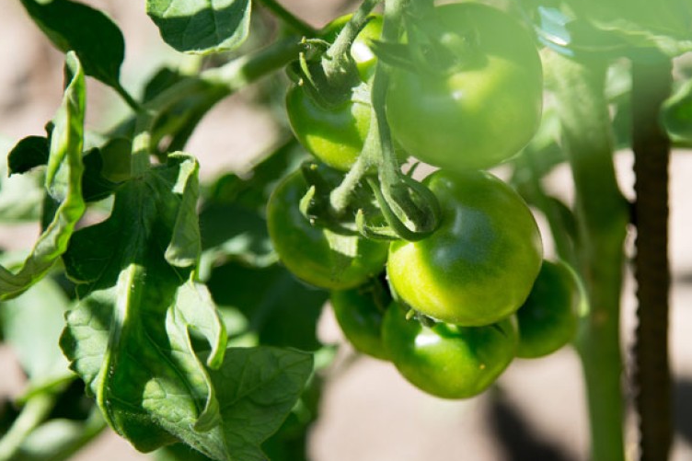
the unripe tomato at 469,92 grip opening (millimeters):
57
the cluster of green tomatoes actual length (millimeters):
138
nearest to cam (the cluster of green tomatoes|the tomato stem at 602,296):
cluster of green tomatoes
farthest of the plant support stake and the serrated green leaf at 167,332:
plant support stake
